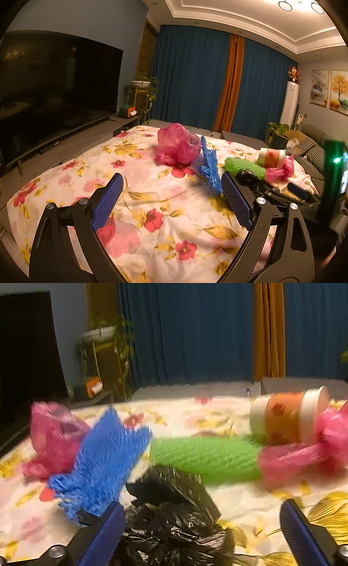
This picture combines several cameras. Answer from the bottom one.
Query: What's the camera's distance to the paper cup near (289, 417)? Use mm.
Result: That's 210 mm.
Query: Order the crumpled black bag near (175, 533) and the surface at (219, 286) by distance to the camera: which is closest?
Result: The crumpled black bag near (175, 533) is closest.
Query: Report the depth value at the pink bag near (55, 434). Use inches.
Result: 9.4 in from the camera.
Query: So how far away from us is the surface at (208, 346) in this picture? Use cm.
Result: Looks like 278.7 cm.
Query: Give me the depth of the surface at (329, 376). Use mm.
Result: The depth is 2470 mm.
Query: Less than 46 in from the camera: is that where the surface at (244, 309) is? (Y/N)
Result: N.
